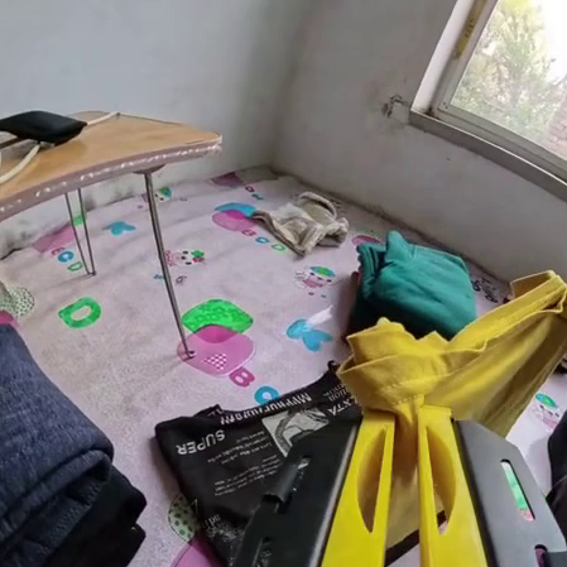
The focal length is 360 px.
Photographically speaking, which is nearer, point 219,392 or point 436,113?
point 219,392

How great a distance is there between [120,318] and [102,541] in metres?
0.542

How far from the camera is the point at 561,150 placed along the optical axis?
132.7cm

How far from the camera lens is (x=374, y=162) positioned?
1654 millimetres

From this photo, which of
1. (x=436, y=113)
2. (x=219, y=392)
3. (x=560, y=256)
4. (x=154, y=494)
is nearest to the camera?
(x=154, y=494)

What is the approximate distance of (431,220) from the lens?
62.83 inches

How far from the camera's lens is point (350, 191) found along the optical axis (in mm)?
1770

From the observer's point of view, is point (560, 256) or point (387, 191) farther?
point (387, 191)

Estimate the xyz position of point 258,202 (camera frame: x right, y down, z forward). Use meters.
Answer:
(-0.112, -0.339, 1.542)

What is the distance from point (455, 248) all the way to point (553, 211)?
1.590 ft

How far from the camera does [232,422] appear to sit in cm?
59.2

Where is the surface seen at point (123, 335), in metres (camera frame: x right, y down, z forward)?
(-0.357, 0.090, 0.771)

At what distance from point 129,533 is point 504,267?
1678 millimetres

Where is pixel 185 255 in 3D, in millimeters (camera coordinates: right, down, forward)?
(-292, -92, 1091)

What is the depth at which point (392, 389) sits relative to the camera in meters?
0.112

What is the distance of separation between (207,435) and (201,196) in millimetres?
1133

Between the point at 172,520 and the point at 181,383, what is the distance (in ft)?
0.906

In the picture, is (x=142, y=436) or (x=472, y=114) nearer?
(x=142, y=436)

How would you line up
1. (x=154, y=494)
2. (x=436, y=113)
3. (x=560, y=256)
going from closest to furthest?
(x=154, y=494)
(x=560, y=256)
(x=436, y=113)

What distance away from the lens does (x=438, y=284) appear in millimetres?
872

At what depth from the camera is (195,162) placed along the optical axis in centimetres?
157.7

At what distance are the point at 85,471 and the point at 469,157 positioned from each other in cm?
165.1

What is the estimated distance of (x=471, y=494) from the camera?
0.066 m
